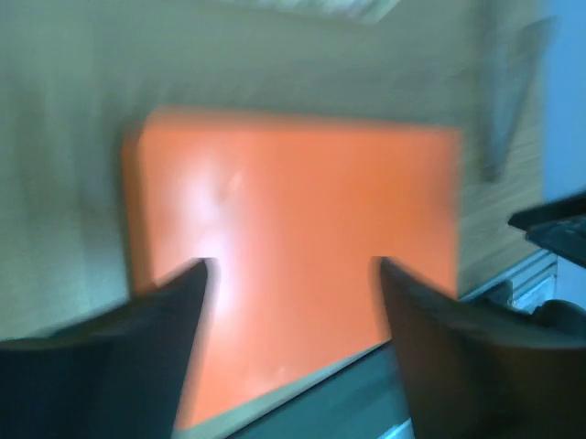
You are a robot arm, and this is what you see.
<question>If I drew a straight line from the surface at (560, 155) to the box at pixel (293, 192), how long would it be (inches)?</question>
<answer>26.4</answer>
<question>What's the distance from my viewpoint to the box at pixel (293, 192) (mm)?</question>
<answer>269</answer>
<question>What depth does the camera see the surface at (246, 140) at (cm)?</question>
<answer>24.4</answer>
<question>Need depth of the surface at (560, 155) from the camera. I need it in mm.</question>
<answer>685</answer>
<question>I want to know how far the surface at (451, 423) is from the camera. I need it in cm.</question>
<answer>7.6</answer>
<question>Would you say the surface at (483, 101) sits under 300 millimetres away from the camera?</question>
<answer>Nope</answer>
